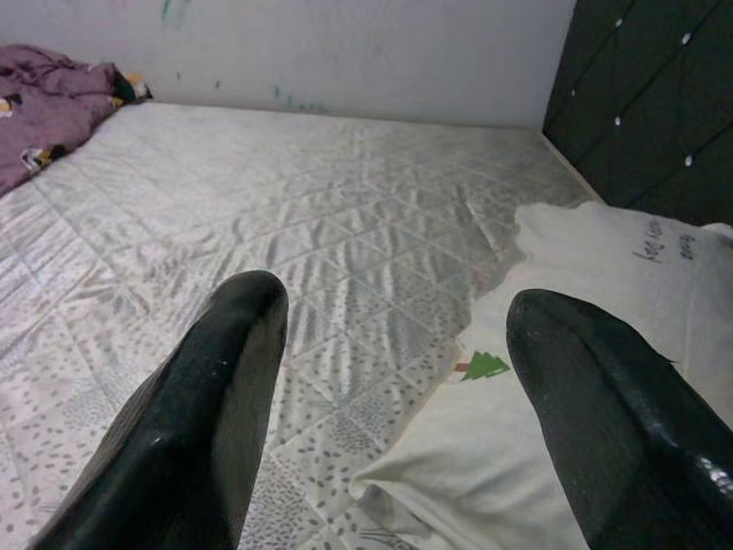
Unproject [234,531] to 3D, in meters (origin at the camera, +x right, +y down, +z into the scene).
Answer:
(-0.021, 0.040, 0.073)

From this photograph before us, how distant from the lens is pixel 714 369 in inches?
17.13

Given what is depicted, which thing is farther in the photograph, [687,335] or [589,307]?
[687,335]

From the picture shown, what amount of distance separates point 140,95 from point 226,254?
942 mm

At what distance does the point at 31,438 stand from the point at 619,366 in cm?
60.9

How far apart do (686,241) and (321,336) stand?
51.3 centimetres

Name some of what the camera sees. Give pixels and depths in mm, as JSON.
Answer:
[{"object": "pillow", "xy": [504, 441], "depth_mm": 409}]

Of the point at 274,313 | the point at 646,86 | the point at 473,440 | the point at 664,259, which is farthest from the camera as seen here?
the point at 646,86

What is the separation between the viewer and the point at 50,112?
1.215 m

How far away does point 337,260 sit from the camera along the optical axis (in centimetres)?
81.4

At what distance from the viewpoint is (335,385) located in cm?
58.8

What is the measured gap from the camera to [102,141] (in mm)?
1185

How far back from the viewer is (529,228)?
719 millimetres

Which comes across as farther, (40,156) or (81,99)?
(81,99)

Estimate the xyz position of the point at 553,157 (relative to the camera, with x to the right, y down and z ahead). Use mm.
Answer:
(516, -333, 1309)

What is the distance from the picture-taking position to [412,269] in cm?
80.9

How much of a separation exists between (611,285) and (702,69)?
21.61 inches

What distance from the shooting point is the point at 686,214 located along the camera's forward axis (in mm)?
818
